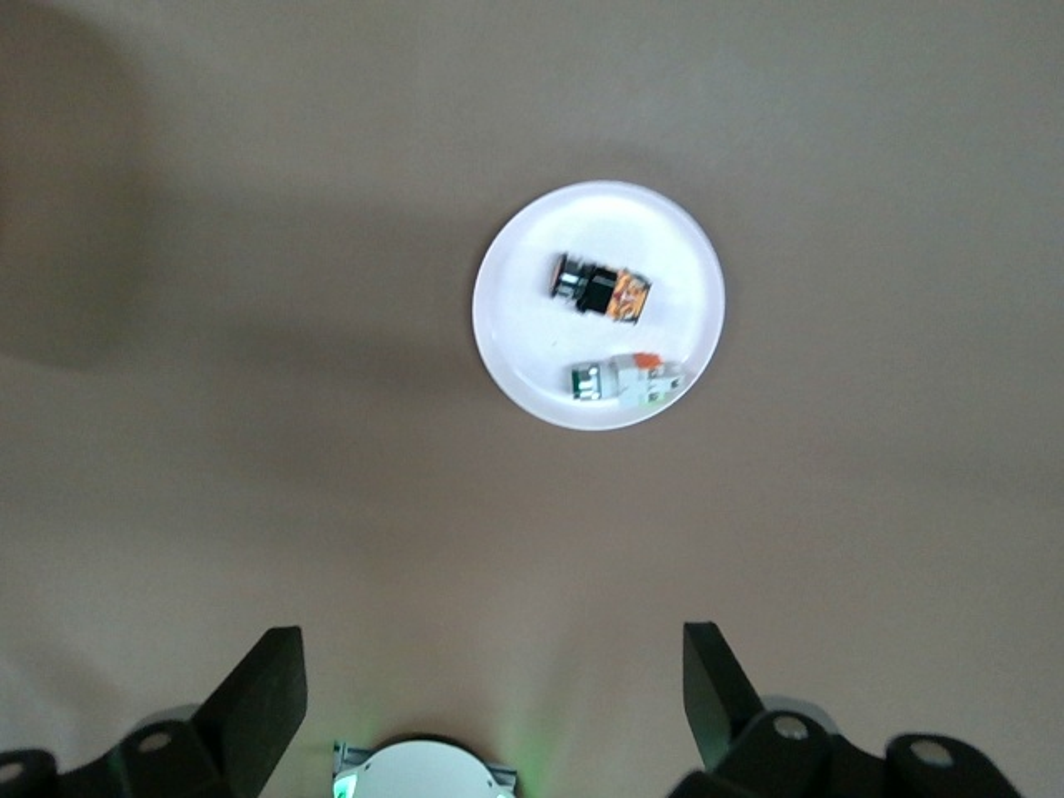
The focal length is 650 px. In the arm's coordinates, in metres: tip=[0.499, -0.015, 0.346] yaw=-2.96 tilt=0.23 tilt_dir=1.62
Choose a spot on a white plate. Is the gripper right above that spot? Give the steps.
White plate: at (622, 225)
Going straight down, the gripper lands at: (530, 326)
Offset right in the image ≈ 0.067 m
Offset up in the image ≈ 0.074 m
Image right, in the arm's axes = (cos(yaw), sin(yaw)) = (cos(-2.96), sin(-2.96)) = (-0.984, -0.181)
Image up, in the arm's axes = (-sin(yaw), cos(yaw)) = (0.181, -0.984)
Move = offset right × image right + offset up × image up = 0.067 × (-0.984, -0.181) + 0.074 × (0.181, -0.984) = (-0.053, -0.085) m
Goal = tip + move = (0.499, -0.015) + (-0.053, -0.085) = (0.446, -0.100) m
Distance to move = √((-0.053)² + (-0.085)²) = 0.100 m
Lined up (within 0.02 m)? 0.100 ≥ 0.02, so no
